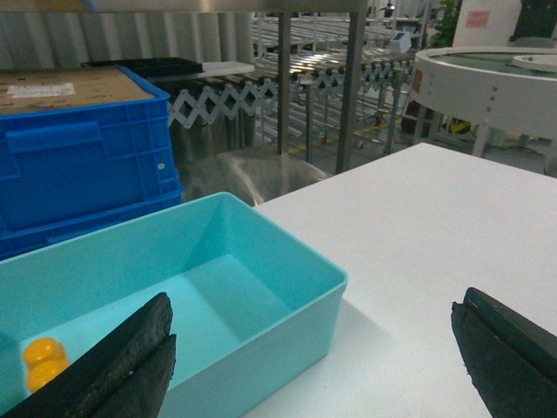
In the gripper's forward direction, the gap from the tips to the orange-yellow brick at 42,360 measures 13.1 cm.
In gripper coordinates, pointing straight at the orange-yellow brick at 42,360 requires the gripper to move down.
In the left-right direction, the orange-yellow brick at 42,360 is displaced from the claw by 22.6 cm left.
